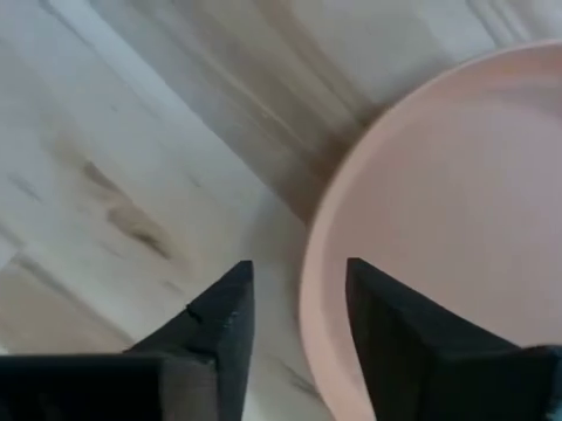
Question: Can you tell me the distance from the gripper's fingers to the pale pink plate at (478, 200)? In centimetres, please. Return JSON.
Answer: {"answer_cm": 9.8}

